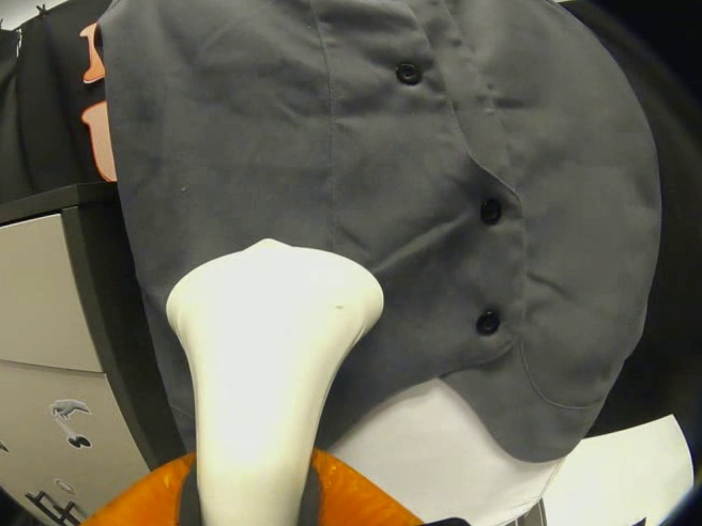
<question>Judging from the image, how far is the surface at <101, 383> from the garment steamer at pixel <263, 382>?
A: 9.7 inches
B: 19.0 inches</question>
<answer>A</answer>
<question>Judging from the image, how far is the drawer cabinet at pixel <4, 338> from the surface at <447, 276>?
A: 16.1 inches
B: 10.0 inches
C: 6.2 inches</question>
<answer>A</answer>
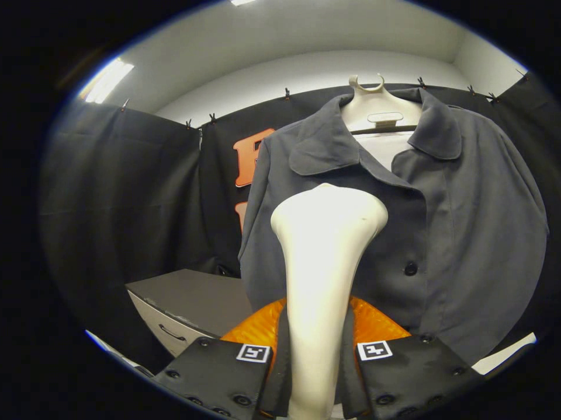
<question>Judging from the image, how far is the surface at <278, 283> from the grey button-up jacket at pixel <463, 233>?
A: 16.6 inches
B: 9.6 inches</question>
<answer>B</answer>
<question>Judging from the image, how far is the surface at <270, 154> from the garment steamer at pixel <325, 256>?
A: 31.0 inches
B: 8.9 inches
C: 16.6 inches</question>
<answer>B</answer>
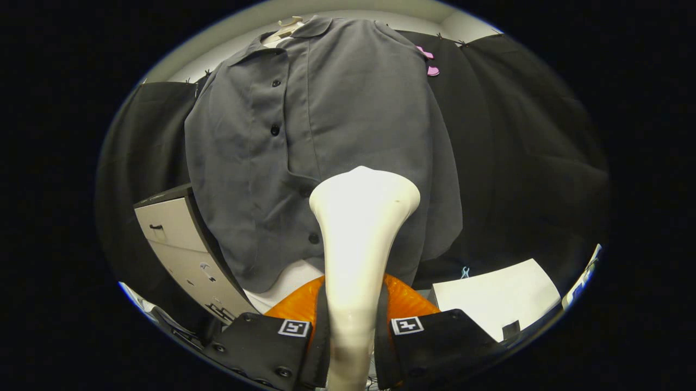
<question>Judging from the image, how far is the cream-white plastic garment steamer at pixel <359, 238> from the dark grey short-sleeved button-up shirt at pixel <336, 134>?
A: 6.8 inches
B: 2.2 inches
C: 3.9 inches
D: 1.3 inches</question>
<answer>A</answer>
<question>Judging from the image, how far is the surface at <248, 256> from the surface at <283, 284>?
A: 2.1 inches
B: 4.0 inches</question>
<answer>B</answer>
